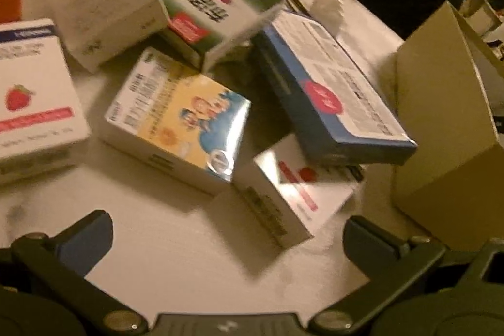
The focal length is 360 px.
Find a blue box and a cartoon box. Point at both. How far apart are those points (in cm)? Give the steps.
Blue box: pixel (332, 89), depth ≈ 25.1 cm
Cartoon box: pixel (177, 120), depth ≈ 20.0 cm
Offset in the image plane ≈ 10.6 cm
Depth offset = 25.1 - 20.0 = 5.1 cm
Total distance = sqrt(offset in the image plane^2 + depth offset^2) = sqrt(10.6^2 + 5.1^2) = 11.8 cm
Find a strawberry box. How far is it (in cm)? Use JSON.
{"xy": [20, 96], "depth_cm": 15.1}
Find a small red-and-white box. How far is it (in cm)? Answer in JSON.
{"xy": [294, 190], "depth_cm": 20.5}
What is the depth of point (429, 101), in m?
0.324
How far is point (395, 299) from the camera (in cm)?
6.6
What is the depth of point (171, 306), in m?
0.166
